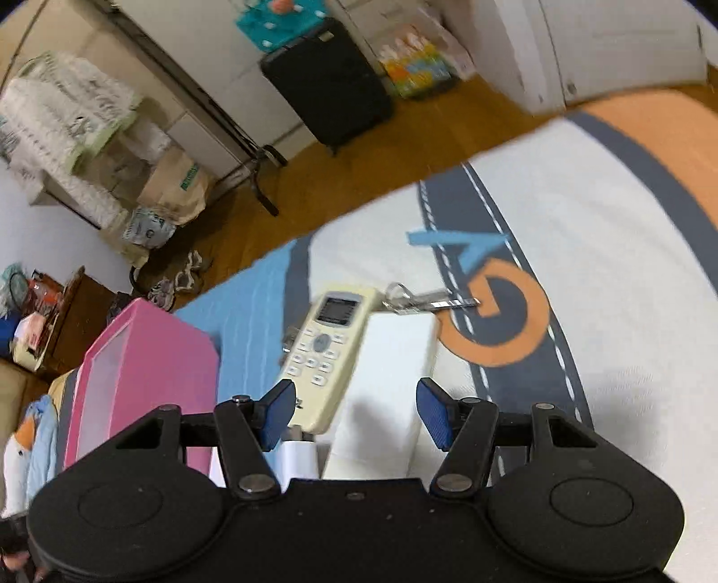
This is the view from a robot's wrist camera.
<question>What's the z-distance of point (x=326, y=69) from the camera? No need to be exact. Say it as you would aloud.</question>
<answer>One hundred two centimetres.</answer>
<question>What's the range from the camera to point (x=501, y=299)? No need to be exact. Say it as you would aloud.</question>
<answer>Twenty centimetres.</answer>
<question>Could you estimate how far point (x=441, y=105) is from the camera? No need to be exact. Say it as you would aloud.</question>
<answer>One hundred twelve centimetres.</answer>
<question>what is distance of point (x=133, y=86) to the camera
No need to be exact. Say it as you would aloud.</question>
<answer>One hundred two centimetres.</answer>
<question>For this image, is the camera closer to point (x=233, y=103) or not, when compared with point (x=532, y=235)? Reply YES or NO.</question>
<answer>NO.</answer>
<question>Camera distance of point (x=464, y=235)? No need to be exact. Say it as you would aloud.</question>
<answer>Twenty-four centimetres.</answer>
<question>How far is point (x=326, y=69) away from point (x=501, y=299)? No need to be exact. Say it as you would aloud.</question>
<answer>One hundred twenty-three centimetres.</answer>
